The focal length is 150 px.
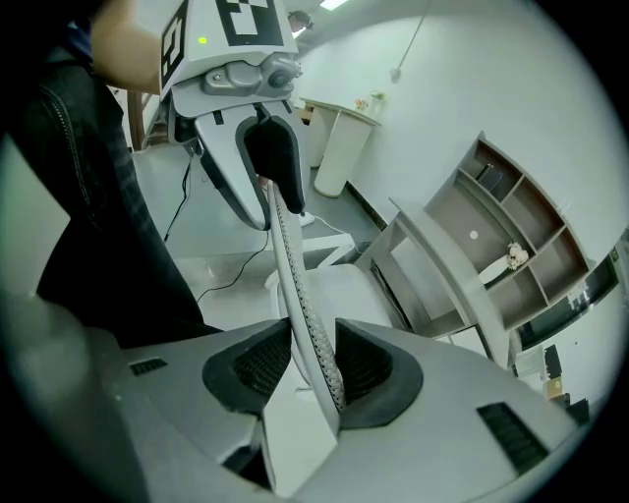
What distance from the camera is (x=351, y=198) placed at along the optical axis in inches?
57.57

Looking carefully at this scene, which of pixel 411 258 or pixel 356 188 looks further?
pixel 356 188

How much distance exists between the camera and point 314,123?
1.25 meters

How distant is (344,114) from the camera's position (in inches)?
33.49

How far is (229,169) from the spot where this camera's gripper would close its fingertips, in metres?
0.12

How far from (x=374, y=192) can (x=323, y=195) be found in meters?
0.48

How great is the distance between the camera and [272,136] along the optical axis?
12.2 centimetres

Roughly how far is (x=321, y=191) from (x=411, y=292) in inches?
44.59

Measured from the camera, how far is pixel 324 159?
1194 mm

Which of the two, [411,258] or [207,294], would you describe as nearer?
[207,294]

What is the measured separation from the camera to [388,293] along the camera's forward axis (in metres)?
1.15

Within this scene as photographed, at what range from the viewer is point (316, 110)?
45.07 inches

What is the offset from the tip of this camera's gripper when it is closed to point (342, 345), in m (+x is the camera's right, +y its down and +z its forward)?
(0.027, 0.018, -0.011)

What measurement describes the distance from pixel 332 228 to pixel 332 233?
4.9 centimetres

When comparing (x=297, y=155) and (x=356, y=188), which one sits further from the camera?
(x=356, y=188)

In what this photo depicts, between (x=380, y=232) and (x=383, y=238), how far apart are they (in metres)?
0.44

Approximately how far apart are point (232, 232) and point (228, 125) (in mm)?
792

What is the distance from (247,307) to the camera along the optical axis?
0.81 meters

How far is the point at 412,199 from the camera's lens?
3.200 ft

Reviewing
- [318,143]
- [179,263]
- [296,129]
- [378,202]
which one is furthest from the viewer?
[318,143]

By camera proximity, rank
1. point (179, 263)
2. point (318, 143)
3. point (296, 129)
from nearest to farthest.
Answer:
point (296, 129) → point (179, 263) → point (318, 143)

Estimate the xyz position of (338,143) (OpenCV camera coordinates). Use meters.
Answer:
(0.189, -0.839, 1.036)

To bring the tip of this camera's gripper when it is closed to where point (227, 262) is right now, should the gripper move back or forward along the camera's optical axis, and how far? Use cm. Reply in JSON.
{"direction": "forward", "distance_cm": 61.8}

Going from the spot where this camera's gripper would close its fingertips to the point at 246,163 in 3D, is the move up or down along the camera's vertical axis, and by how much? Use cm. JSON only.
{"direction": "up", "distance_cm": 11.5}

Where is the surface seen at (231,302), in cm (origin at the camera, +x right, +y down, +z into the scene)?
(-50.4, 32.4, 79.7)

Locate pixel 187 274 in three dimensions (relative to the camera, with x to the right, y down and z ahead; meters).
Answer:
(-0.737, 0.151, 0.692)

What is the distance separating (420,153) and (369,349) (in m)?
1.31
